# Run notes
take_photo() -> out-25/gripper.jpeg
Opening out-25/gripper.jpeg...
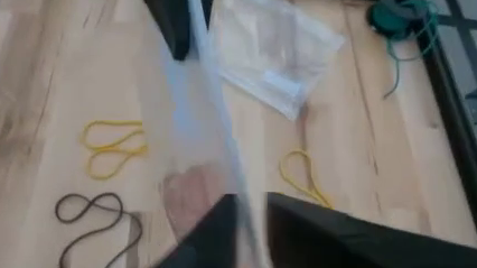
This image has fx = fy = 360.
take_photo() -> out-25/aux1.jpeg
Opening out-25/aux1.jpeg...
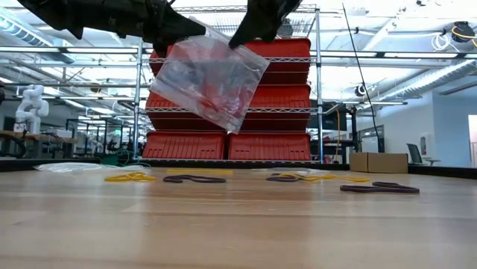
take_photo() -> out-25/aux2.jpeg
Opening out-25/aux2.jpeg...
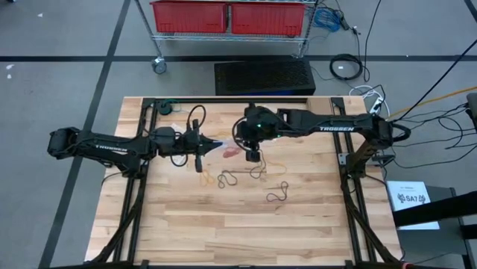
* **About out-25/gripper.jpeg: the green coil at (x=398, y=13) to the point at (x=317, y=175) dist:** 25.7 cm.
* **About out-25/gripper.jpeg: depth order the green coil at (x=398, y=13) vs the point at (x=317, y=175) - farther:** The green coil at (x=398, y=13).
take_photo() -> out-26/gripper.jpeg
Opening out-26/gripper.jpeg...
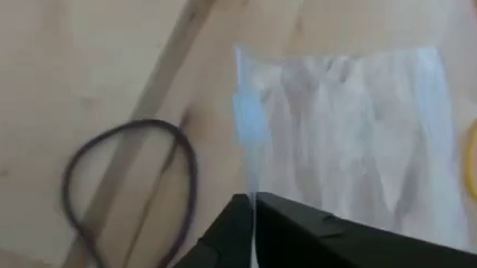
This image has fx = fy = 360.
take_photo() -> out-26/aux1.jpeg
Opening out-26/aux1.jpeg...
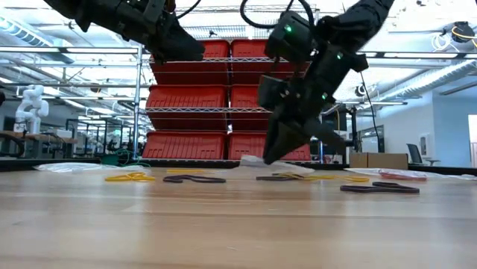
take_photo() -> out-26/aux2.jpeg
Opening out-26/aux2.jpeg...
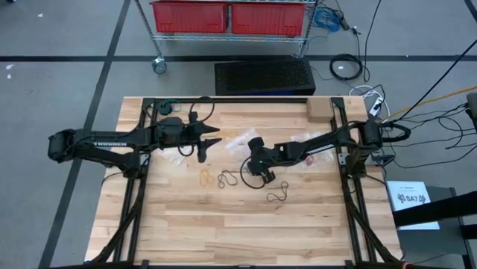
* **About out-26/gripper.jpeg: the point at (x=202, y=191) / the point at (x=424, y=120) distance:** 12.8 cm.
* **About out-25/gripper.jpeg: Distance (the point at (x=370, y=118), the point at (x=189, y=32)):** 36.8 cm.
